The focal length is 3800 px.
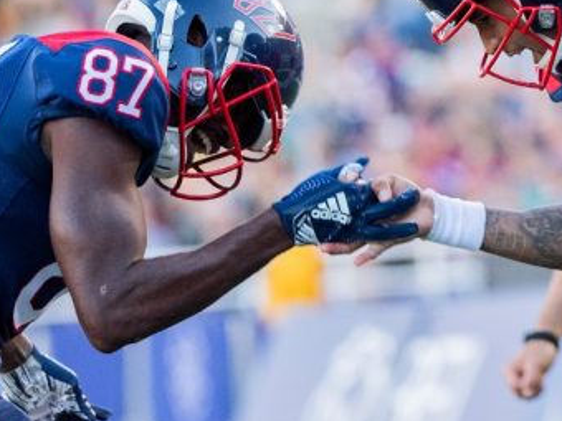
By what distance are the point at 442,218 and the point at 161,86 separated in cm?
105

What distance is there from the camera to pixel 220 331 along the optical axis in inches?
1016

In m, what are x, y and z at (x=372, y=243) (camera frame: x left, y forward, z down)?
(-0.21, 8.51, 0.07)

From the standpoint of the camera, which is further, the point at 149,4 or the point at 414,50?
the point at 414,50

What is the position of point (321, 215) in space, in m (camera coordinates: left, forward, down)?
(-0.09, 8.16, 0.01)

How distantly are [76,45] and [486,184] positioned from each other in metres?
17.2

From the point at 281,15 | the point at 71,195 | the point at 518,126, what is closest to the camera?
the point at 71,195

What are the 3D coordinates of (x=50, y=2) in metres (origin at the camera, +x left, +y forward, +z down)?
(2.14, 35.33, -1.93)

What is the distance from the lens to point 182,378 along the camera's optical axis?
86.2 ft

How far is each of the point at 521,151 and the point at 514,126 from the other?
2.18 feet

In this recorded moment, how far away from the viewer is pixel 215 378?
1025 inches

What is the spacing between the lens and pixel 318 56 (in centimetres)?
3162

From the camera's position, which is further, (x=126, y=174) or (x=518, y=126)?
(x=518, y=126)

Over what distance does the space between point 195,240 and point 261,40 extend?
1884 cm

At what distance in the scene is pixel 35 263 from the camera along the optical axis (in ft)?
27.0

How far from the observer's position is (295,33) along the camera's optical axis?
913cm

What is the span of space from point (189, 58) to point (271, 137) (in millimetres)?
510

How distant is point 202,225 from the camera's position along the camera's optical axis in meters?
27.5

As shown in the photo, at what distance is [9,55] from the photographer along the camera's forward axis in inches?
324

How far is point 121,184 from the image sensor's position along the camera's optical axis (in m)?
7.82

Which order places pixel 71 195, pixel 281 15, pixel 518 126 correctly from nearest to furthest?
pixel 71 195 → pixel 281 15 → pixel 518 126

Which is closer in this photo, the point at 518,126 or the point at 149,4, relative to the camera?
the point at 149,4

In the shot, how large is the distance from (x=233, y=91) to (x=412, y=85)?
1949cm
